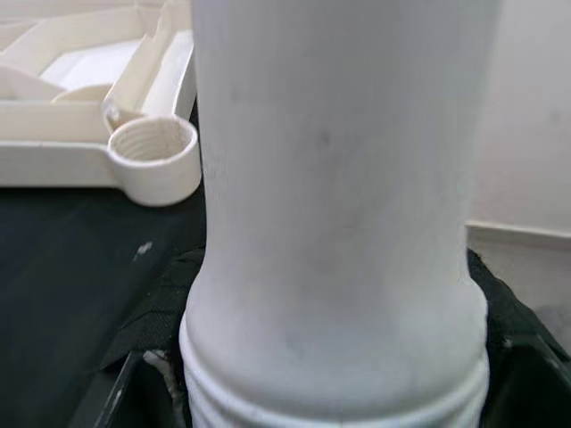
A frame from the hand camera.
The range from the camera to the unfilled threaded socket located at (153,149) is 28 cm.
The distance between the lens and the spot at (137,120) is 27 cm.
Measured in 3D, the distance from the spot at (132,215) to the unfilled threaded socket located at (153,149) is 5 cm.
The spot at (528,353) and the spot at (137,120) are 28 cm apart.
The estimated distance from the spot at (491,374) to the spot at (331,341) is 3 cm.
